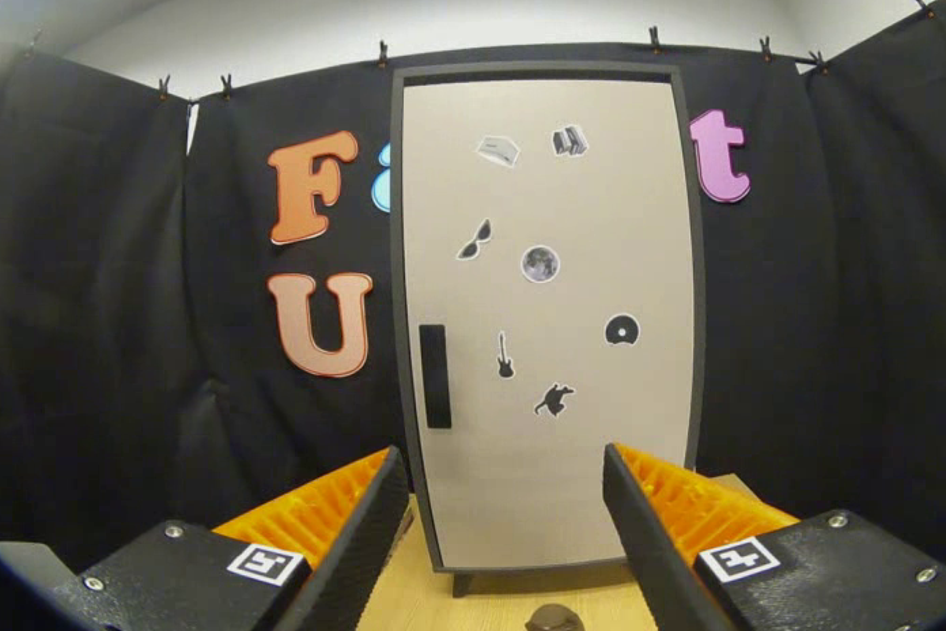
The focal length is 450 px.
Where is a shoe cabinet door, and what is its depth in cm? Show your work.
Pixel: (548, 318)
Edge pixels: (394, 320), (705, 305)
Span in pixels = sqrt((705 - 394)^2 + (320 - 305)^2) = 311 px
Actual span ≈ 36.9 cm
Depth = focal length * actual span / span in pixels = 450 * 36.9 / 311 = 53.4 cm
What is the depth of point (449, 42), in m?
1.150
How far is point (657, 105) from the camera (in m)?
0.502
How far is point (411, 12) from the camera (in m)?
1.172
